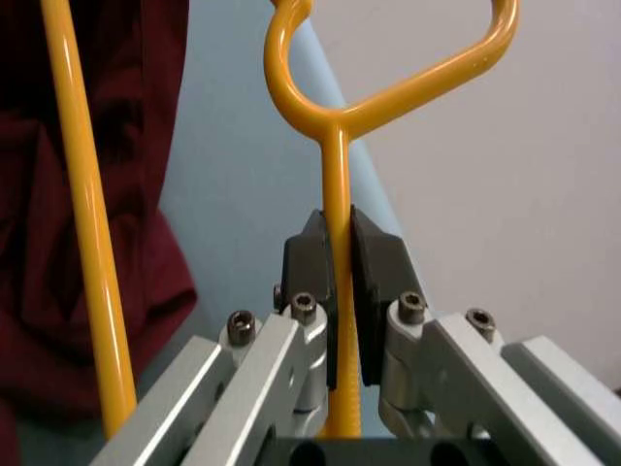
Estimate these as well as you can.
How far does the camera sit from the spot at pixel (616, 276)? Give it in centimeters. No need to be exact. 62cm.
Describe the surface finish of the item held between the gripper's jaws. It has a smooth, glossy finish that reflects the light.
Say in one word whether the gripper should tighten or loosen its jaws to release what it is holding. Loosen
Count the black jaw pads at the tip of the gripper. There are two black jaw pads.
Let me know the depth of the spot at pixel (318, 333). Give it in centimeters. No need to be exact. 9cm.
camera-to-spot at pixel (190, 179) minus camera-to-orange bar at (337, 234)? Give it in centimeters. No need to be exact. 48cm.
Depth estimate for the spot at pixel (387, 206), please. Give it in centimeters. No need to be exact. 67cm.
